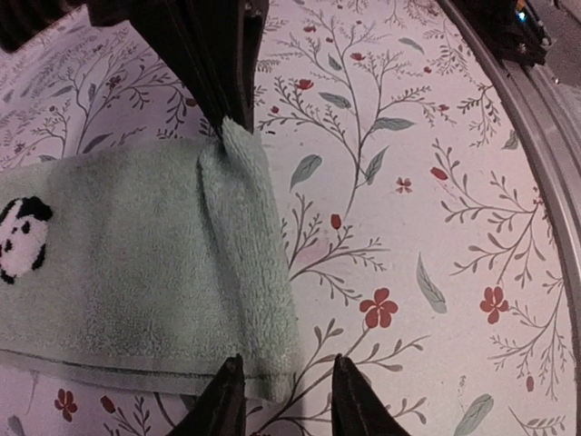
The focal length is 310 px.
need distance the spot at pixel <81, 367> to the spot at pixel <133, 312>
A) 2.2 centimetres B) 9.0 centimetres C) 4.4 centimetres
C)
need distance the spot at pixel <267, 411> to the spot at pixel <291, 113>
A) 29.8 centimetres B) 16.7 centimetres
B)
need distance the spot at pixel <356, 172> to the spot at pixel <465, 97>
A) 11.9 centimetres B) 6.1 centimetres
A)
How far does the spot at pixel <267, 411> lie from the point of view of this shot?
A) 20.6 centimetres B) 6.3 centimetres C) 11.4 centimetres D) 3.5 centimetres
C)
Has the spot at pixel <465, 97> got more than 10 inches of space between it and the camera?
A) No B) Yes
A)
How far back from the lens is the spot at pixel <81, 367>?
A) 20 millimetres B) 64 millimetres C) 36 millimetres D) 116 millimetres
D)
